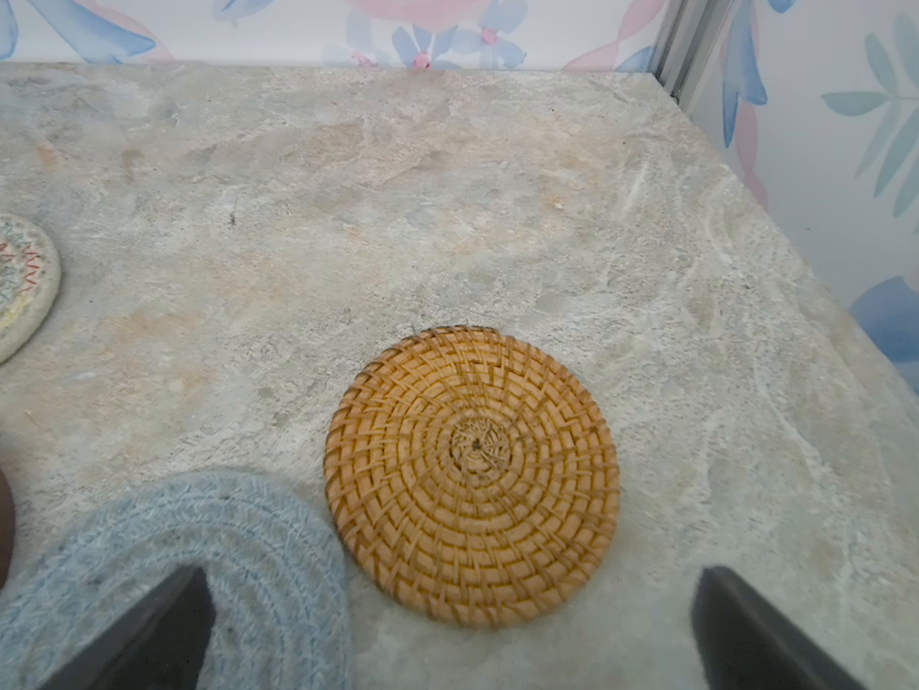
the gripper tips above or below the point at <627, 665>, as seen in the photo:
Above.
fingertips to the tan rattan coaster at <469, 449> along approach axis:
8.5 cm.
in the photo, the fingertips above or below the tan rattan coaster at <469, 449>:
Below.
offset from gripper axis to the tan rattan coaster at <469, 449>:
Right by 0.8 cm; down by 4.4 cm.
